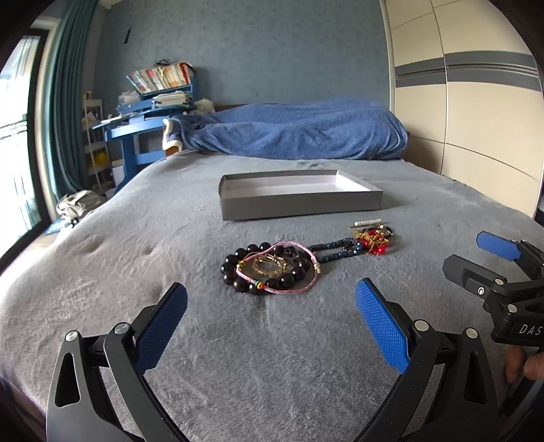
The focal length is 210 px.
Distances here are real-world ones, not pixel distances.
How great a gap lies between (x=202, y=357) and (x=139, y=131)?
5.562 ft

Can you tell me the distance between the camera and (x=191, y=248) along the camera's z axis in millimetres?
251

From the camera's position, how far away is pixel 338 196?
1.081 feet

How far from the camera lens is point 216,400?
90 mm

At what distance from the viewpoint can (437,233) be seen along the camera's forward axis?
27.3 centimetres

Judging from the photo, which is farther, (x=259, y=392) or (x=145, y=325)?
(x=259, y=392)

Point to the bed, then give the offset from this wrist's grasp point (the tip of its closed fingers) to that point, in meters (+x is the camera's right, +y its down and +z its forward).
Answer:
(136, 272), offset (-0.155, 0.020, 0.069)

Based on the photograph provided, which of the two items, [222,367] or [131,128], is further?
[131,128]

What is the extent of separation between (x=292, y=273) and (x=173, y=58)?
2151 millimetres

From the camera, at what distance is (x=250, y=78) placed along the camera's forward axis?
4.956 feet

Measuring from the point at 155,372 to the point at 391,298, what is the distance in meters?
0.204

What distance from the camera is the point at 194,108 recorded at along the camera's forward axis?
4.885 ft

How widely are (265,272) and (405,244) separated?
0.199 m

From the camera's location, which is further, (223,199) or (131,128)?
(131,128)

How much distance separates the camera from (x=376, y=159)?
102.3 centimetres

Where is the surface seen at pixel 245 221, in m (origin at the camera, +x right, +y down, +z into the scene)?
(-0.041, -0.005, 0.321)

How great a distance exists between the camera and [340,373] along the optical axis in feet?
0.345

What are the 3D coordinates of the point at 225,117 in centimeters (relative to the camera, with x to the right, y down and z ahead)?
(-31.2, -71.3, 124.2)
